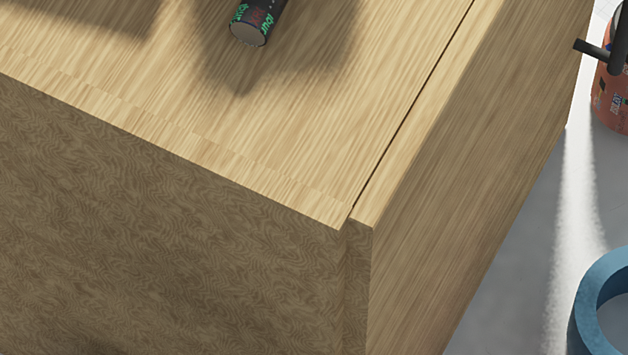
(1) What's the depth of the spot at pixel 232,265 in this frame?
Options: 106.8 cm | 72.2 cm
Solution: 106.8 cm
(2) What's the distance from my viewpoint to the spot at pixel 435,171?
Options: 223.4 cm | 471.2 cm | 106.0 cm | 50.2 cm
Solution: 106.0 cm
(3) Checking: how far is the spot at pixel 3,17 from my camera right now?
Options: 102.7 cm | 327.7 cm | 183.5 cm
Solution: 102.7 cm
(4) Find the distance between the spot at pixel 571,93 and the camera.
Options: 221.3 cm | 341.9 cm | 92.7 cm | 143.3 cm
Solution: 143.3 cm
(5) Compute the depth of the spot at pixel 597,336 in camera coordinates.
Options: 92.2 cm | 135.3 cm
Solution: 135.3 cm
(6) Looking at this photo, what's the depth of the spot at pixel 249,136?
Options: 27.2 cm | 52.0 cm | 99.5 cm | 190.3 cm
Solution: 99.5 cm
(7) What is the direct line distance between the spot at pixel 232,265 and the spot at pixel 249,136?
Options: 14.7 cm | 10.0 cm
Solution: 10.0 cm
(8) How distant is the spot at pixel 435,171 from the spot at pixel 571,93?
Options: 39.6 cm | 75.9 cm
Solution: 39.6 cm
